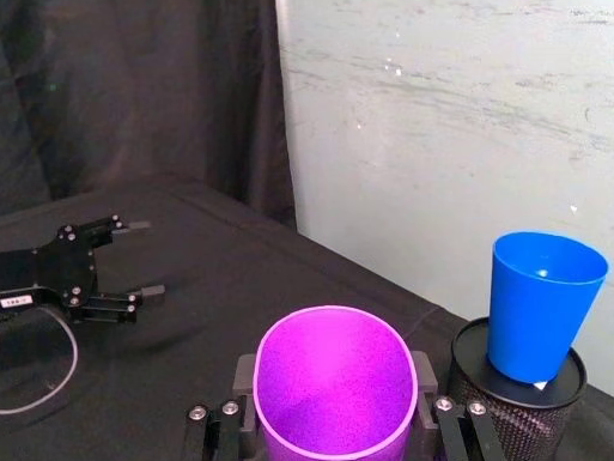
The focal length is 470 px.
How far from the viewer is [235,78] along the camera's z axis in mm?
921

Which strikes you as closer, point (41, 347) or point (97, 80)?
point (41, 347)

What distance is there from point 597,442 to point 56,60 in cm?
82.8

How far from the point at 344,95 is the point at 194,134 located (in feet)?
0.980

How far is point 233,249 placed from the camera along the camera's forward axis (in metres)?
0.635

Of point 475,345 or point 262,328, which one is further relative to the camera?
point 262,328

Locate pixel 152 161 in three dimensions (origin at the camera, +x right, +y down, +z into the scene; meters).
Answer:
(-0.289, -0.130, 0.872)

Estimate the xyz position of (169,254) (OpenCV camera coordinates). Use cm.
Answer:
(-18.3, 3.2, 62.5)

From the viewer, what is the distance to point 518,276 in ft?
0.877

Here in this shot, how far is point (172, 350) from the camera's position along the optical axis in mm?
467

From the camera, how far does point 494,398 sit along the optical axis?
29.2cm

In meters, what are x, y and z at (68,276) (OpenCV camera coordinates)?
(-0.193, 0.037, 0.378)

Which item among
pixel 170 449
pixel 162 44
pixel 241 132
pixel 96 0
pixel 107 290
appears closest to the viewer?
pixel 170 449

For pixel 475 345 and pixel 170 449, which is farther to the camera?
pixel 170 449

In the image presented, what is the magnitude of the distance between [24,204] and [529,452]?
76.1 cm

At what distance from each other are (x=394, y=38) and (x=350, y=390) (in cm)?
72.1

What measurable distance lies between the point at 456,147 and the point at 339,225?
355 millimetres

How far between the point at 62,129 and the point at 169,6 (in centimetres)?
27.6

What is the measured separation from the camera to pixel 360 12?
2.644 ft

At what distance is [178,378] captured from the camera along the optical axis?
0.433 metres

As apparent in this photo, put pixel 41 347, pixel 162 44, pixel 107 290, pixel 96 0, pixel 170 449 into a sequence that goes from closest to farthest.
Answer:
pixel 170 449
pixel 41 347
pixel 107 290
pixel 96 0
pixel 162 44

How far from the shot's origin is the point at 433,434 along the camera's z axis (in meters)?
0.140

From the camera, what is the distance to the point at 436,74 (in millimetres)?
737
